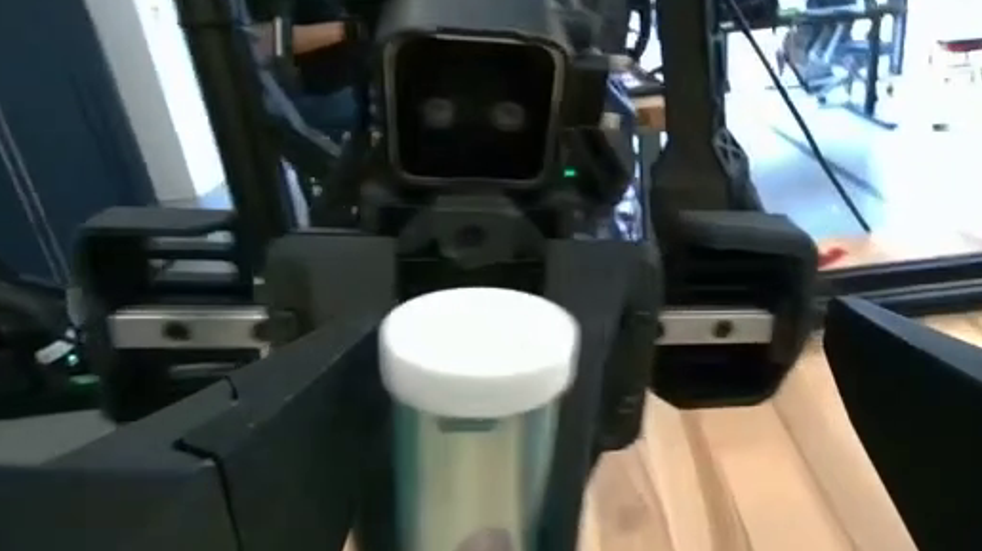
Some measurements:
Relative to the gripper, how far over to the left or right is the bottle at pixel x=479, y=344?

0.9 in left

